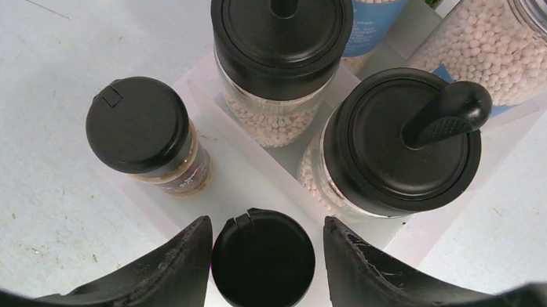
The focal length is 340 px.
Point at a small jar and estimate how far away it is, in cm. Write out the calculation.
Location: (140, 128)
Opposite edges: (134, 178), (173, 91)
Apparent span = sqrt((173 - 134)^2 + (178 - 91)^2) = 95 px
Real span: about 4.0 cm
Distance = focal length * real span / apparent span = 340 * 4.0 / 95 = 14.3 cm
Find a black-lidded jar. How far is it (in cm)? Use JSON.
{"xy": [390, 162], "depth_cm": 13.4}
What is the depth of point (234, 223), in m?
0.133
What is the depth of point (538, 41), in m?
0.123
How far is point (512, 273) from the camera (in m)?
0.249
